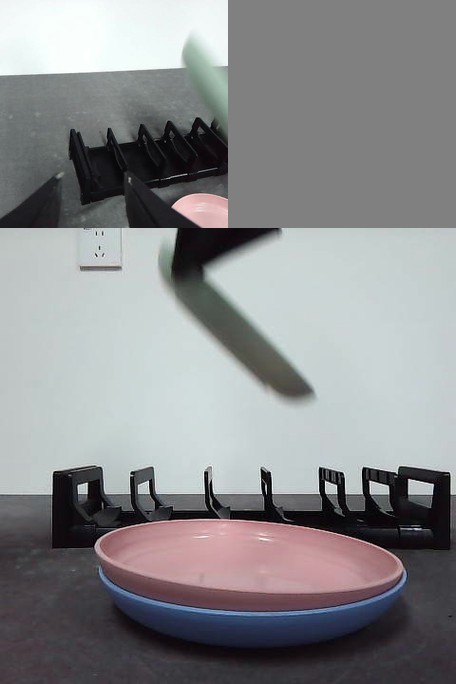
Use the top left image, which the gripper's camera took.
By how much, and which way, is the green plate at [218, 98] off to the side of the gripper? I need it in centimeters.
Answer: Best guess: 14.9 cm right.
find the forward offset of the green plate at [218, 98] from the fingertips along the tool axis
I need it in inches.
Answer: 6.7 in or so.
